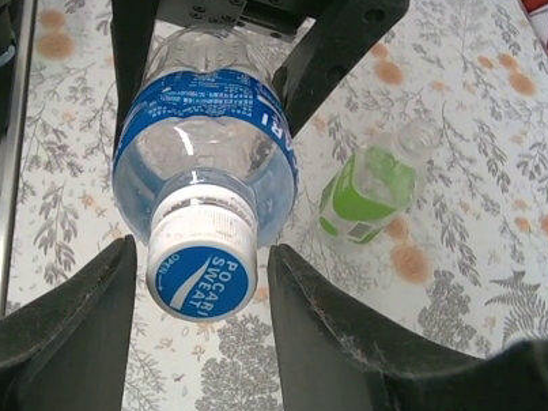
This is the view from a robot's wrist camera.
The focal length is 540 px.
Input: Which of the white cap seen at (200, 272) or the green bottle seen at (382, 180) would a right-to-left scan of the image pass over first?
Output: The green bottle
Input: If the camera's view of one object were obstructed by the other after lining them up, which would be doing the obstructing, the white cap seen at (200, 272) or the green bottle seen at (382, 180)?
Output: The white cap
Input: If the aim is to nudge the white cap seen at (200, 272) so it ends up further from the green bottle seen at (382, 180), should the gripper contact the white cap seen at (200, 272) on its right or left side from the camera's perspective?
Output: Right
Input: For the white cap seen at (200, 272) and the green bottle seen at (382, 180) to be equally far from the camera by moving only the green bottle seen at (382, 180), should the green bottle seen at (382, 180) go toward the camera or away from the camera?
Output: Toward the camera
